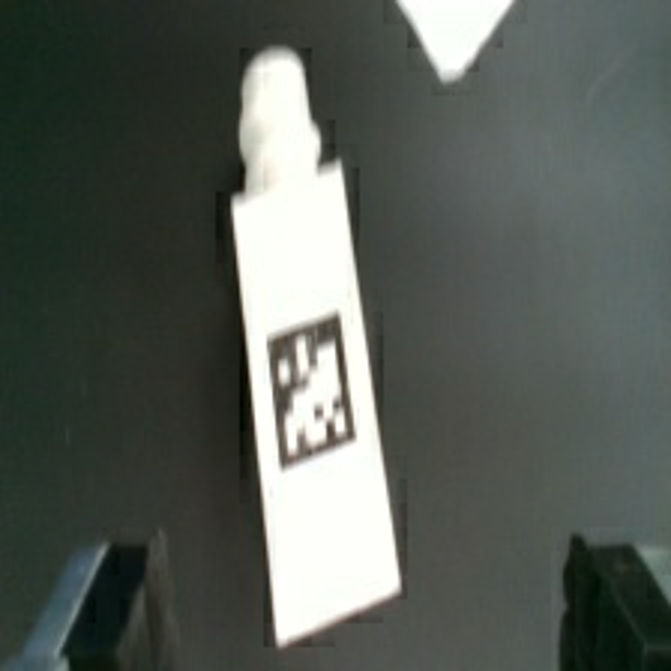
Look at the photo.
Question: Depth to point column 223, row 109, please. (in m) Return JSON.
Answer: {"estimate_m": 0.165}

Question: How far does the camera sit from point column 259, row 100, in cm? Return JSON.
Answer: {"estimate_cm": 13.9}

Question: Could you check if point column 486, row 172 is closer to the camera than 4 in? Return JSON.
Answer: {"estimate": false}

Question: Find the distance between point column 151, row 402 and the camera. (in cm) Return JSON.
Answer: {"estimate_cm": 14.9}

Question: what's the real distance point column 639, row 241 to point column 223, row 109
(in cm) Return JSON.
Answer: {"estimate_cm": 14.7}

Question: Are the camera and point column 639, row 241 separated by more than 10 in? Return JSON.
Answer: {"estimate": false}

